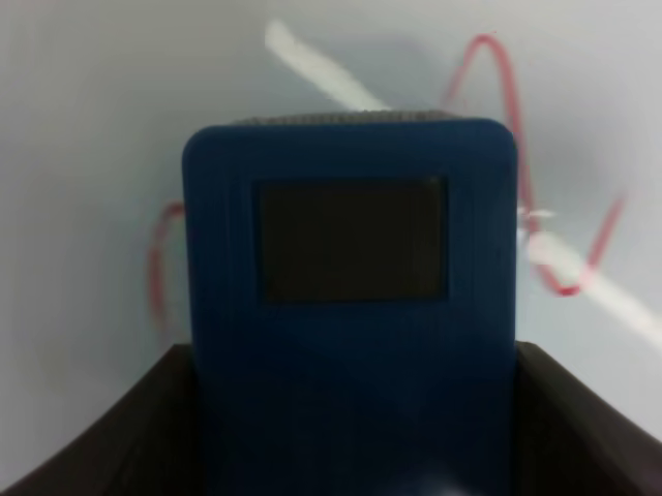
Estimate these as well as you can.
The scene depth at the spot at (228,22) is 128 mm.
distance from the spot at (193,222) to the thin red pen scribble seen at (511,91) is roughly 76 mm
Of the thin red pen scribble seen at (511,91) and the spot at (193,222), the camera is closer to the spot at (193,222).
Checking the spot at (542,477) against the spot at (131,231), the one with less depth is the spot at (542,477).
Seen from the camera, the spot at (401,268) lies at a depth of 97 mm.
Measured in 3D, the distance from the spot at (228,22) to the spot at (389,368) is 78 mm.
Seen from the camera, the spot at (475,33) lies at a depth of 131 mm.
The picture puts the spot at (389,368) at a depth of 99 mm.
